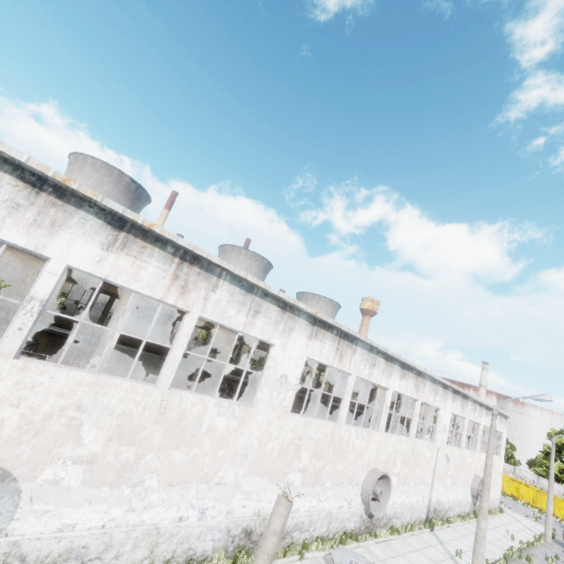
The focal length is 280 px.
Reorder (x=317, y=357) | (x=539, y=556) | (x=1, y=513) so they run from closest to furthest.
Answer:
(x=1, y=513), (x=317, y=357), (x=539, y=556)

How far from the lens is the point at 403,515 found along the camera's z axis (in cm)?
1848

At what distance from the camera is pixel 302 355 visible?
43.0 feet

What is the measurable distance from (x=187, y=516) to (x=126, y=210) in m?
10.4

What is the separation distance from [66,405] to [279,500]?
6.17 metres

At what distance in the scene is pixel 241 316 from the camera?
11.1 m

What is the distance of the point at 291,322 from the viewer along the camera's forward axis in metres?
12.7

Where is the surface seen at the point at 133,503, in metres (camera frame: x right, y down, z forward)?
(-4.56, 6.81, 8.66)

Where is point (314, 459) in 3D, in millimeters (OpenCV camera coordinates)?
(1539, 8496, 13492)

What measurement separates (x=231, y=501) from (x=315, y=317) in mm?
8090

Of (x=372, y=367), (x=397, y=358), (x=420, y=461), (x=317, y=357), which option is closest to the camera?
(x=317, y=357)

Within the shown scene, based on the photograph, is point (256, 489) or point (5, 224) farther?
point (256, 489)

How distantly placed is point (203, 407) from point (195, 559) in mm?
5204

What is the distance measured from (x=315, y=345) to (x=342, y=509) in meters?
9.01

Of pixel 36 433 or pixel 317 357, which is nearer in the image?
pixel 36 433

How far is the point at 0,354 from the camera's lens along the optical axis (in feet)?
22.6

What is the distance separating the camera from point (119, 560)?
8422 millimetres

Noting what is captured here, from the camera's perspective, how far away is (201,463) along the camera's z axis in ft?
32.9

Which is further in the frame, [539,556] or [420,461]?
[539,556]

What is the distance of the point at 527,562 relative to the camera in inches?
776

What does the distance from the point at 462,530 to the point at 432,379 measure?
39.1 ft

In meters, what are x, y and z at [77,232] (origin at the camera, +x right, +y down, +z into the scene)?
(-5.71, -1.39, 7.86)

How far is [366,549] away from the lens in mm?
14469
